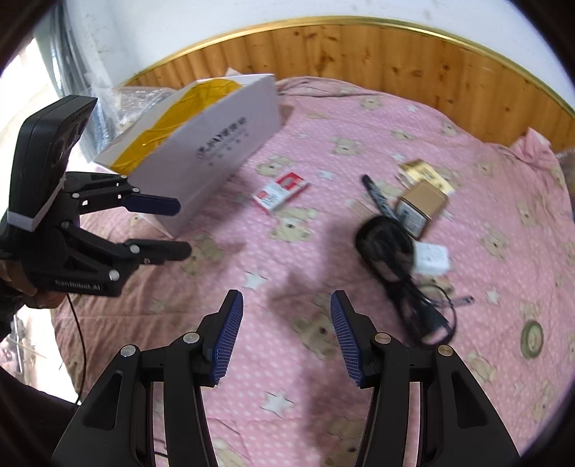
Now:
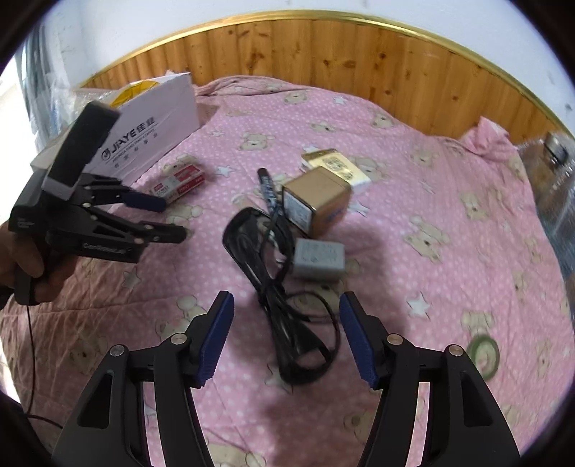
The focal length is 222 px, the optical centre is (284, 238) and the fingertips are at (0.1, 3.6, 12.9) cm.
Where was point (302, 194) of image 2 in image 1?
[417, 205]
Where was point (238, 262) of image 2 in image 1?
[374, 261]
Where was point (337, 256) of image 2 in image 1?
[444, 256]
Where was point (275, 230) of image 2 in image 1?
[398, 233]
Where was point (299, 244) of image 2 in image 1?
[417, 246]
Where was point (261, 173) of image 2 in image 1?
[366, 180]
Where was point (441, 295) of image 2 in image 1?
[506, 287]
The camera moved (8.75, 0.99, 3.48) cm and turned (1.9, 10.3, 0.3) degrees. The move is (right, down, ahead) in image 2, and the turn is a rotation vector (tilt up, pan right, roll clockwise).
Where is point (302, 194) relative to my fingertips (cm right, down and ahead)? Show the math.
Match in image 1: (417, 205)
Lens distortion: too large to triangulate
Estimated depth ≈ 19.4 cm
Right of the camera = (x - centre x) × depth / focal length = (302 - 284) × 19.4 / 222 = 1.6 cm
Down from the camera = (y - centre y) × depth / focal length = (194 - 238) × 19.4 / 222 = -3.8 cm
From the fingertips = (right, down, depth) - fingertips = (1.6, -3.8, 19.4) - (0.1, 3.6, 12.9) = (1.5, -7.4, 6.5) cm
Would closing now pinch that exact spot? no
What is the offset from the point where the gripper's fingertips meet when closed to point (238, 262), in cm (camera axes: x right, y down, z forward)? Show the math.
Match in image 1: (374, 261)
Lens distortion: small
With the camera's turn undone = (374, 261) rotated by (-1.9, -10.3, -0.3) degrees = (331, 267)
Disparity in x = 331 - 238 = 93 px
Pixels from centre = 331 - 284 = 47 px
Depth = (focal length × move right - pixels from centre × move ahead) / disparity = (222 × 8.75 - 47 × 3.48) / 93 = (1942.5 - 163.56) / 93 = 1778.94 / 93 = 19.1 cm
Right of the camera ≈ -4.1 cm
Down from the camera ≈ 2.2 cm
From the fingertips = (right, down, depth) - fingertips = (-4.1, 2.2, 19.1) - (0.1, 3.6, 12.9) = (-4.2, -1.4, 6.2) cm
Would closing now pinch that exact spot? no
